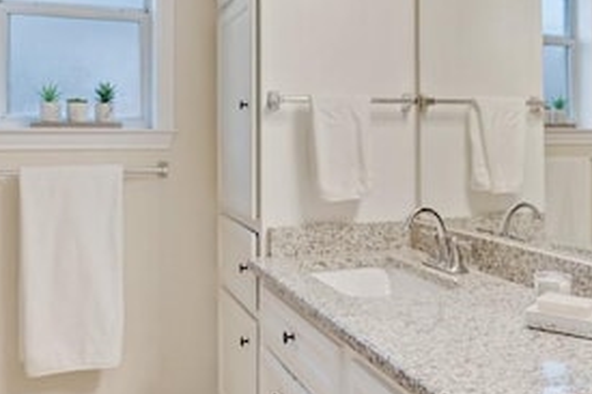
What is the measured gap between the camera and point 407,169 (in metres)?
2.29

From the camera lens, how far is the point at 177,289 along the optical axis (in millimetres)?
2744

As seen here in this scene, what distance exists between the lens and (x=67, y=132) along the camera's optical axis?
2514mm

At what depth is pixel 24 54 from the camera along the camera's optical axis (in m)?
2.61

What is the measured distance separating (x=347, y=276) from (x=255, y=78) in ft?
2.31

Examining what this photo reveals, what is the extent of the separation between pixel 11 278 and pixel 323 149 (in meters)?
1.33

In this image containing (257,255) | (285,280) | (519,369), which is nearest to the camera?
(519,369)

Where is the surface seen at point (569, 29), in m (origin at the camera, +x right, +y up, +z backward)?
(0.72, 0.44, -1.63)

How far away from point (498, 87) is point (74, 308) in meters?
1.74

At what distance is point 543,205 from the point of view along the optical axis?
71.7 inches

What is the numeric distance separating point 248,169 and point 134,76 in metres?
0.86

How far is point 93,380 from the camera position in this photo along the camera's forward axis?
106 inches

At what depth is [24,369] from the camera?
2.60 meters

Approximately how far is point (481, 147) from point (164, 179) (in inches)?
51.2

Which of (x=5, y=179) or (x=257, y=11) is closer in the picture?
(x=257, y=11)

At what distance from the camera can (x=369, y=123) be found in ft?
7.12

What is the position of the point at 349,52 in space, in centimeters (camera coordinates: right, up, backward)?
(19, 50, -219)

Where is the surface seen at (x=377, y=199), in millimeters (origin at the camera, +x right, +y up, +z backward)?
(292, -2, -2275)

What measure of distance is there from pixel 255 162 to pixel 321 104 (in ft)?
0.96

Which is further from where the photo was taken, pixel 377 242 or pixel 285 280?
pixel 377 242

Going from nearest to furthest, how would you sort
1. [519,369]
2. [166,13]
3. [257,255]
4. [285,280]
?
[519,369]
[285,280]
[257,255]
[166,13]

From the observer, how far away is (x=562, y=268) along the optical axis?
162cm

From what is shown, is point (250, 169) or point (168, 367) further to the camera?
point (168, 367)
